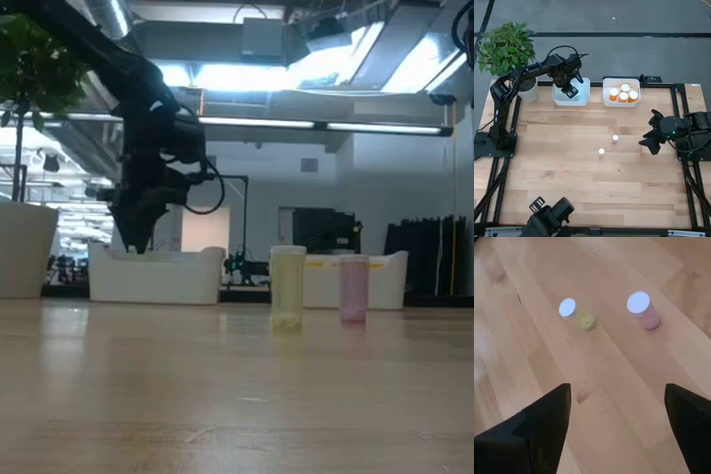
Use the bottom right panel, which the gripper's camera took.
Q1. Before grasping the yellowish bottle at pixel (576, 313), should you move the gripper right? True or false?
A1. False

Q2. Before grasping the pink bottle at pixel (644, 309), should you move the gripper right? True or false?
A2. True

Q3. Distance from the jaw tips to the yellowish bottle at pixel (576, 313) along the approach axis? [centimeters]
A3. The yellowish bottle at pixel (576, 313): 18.5 centimeters.

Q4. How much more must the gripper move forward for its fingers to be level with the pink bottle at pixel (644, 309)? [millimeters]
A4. About 135 millimeters, forward only.

